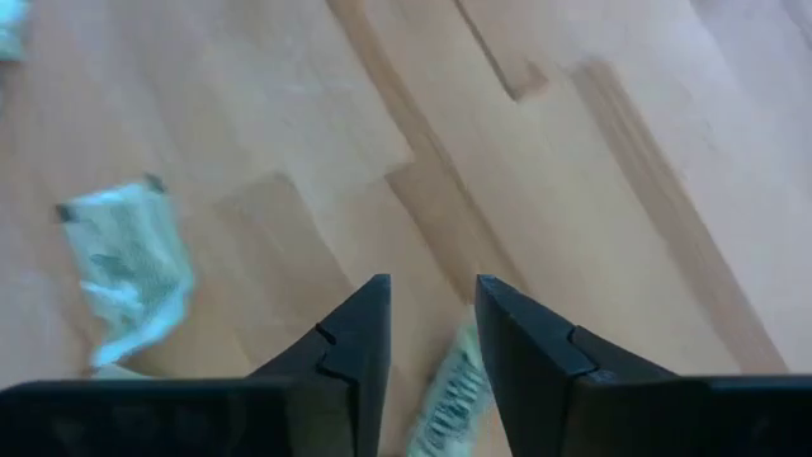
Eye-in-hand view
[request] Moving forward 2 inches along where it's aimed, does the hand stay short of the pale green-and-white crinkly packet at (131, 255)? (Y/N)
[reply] N
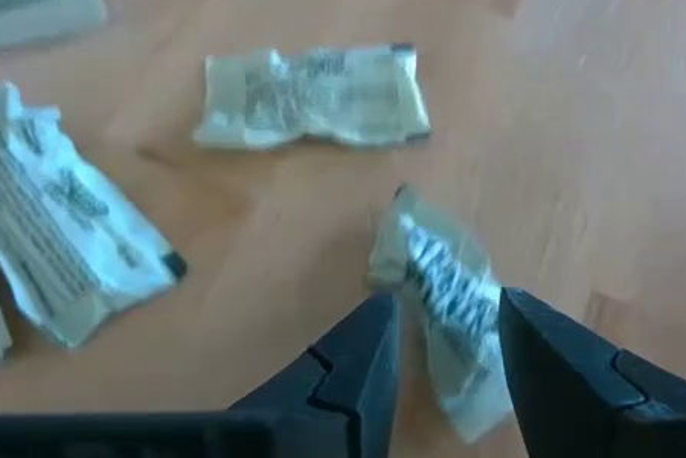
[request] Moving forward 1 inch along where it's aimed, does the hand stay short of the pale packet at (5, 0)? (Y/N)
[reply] Y
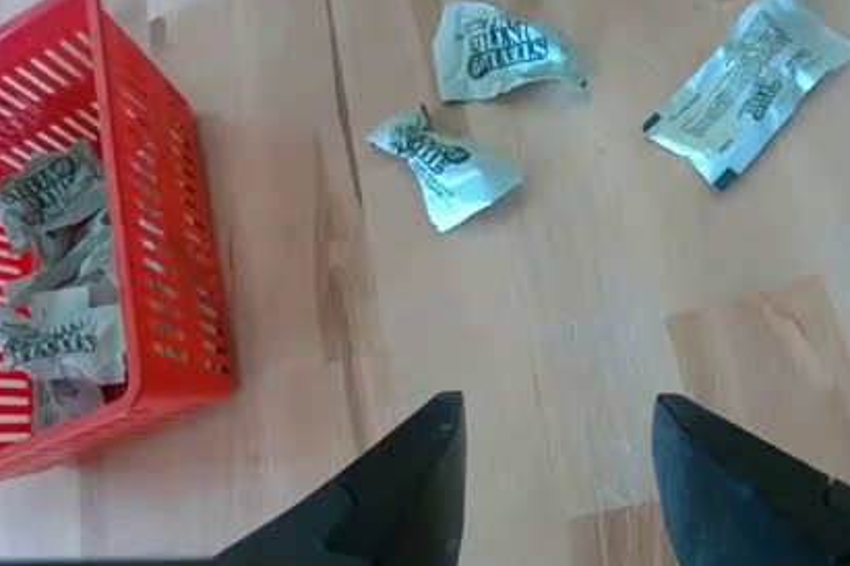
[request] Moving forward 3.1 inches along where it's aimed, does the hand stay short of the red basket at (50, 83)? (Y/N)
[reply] Y
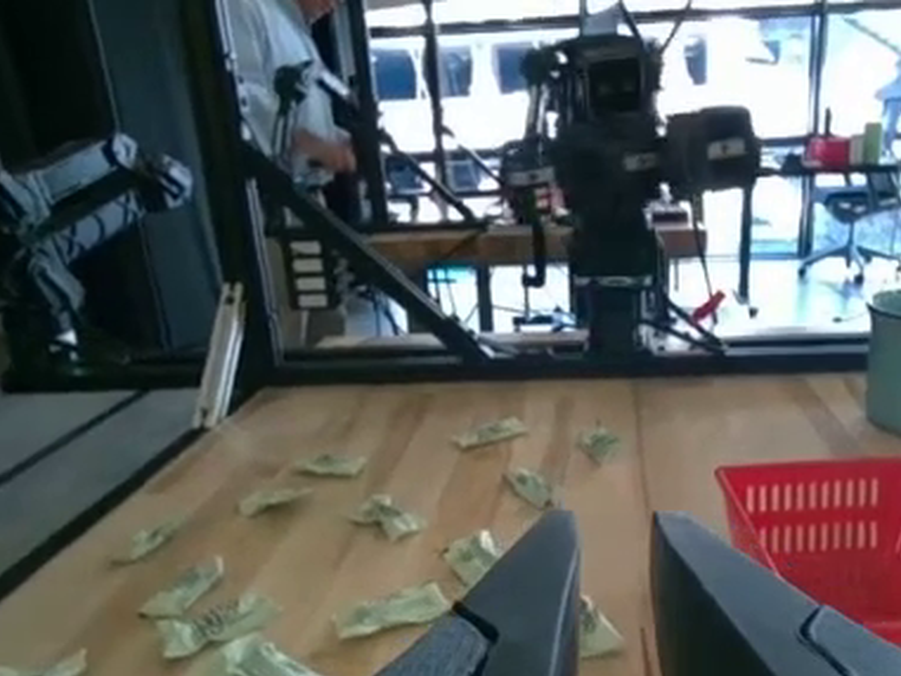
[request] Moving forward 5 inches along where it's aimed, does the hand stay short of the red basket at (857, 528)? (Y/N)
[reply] Y
